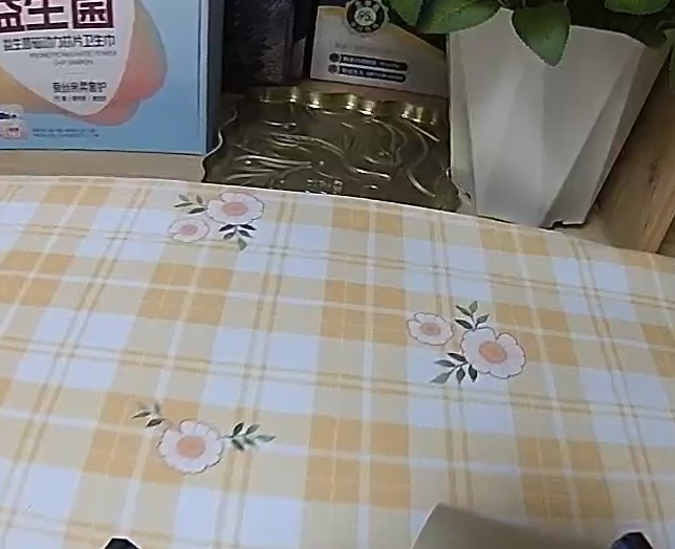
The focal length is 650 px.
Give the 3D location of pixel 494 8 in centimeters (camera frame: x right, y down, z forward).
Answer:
(8.9, -16.0, 35.2)

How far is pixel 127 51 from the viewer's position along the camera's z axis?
1.578 feet

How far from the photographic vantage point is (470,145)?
48.4 centimetres

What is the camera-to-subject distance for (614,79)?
0.38m

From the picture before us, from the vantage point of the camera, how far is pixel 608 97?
0.40 m

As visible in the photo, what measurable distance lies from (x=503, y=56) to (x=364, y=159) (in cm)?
19.0

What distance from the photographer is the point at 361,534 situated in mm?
264

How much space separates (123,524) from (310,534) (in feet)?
0.27

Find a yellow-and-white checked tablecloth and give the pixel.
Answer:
[169, 403]

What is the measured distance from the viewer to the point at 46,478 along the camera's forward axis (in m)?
0.27

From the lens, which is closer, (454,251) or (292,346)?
(292,346)

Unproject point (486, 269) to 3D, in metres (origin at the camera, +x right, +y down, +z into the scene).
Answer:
(0.098, -0.004, 0.419)

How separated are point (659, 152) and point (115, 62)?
0.43m

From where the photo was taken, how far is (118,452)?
0.28 meters

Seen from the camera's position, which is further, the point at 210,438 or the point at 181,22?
the point at 181,22

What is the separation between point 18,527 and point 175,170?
0.33 metres

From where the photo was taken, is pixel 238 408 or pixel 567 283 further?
pixel 567 283

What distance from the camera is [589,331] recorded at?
38.4 centimetres
